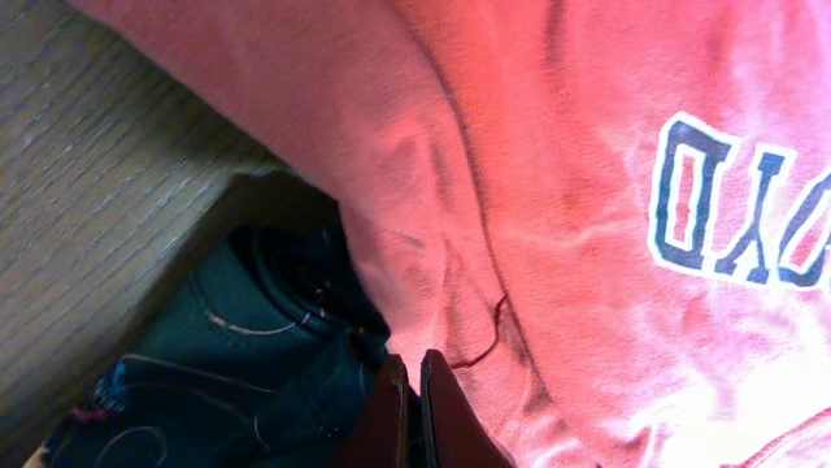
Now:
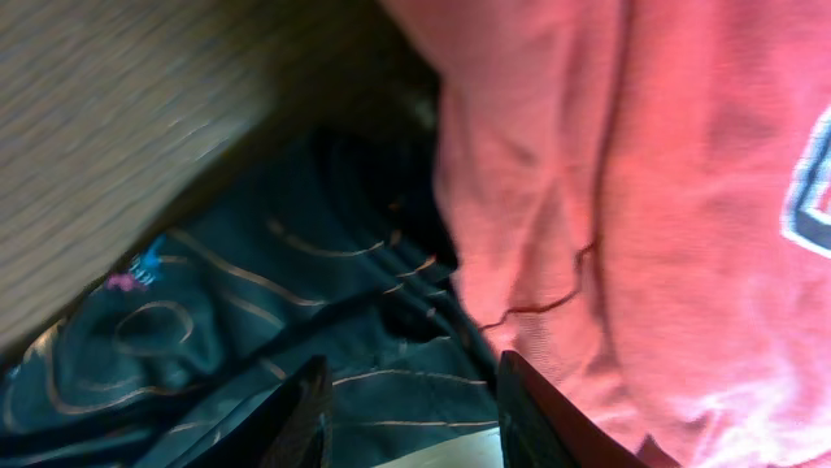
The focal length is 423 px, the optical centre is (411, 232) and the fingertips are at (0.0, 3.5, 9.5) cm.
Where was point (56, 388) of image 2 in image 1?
out of view
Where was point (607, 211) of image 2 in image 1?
[503, 269]
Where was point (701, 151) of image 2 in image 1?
[562, 212]
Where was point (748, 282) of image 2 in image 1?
[638, 309]
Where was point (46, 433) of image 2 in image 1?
out of view
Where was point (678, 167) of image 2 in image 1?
[548, 227]
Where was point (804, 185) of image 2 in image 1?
[656, 221]
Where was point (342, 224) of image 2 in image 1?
[275, 307]
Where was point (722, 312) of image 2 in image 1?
[624, 339]
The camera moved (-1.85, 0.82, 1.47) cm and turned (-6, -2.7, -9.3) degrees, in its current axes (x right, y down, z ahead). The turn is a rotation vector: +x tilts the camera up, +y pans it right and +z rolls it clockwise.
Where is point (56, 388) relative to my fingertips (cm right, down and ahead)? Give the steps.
In image 1: out of view, so can't triangulate
Estimated depth ≈ 13.9 cm
Right of the camera ≈ -11.8 cm
Down from the camera ≈ 5.2 cm
From the fingertips = (right, down, depth) - fingertips = (-11.8, 5.2, 13.9) - (0.0, 3.5, 9.5) = (-11.8, 1.7, 4.4) cm
Between the fingers? no
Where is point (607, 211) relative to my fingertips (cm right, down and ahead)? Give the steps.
In image 1: (503, 269)
Lens distortion: small
With the camera's turn undone = (503, 269) rotated by (6, 2.7, 9.3) degrees = (520, 241)
Parallax in x = 520 - 607 = -87 px
Pixels from centre = 520 - 411 = 109 px
Depth = (focal length · move right - pixels from centre · move ahead) / parallax = (423 · (-1.85) - 109 · 1.47) / (-87) = (-782.55 - 160.23) / (-87) = -942.78 / (-87) = 10.8 cm
Right of the camera = (x - centre x) · depth / focal length = (607 - 411) · 10.8 / 423 = 5.0 cm
Down from the camera = (y - centre y) · depth / focal length = (211 - 232) · 10.8 / 423 = -0.5 cm
From the fingertips = (right, down, depth) - fingertips = (5.0, -0.5, 10.8) - (0.0, 3.5, 9.5) = (5.0, -4.0, 1.3) cm
Between the fingers? no
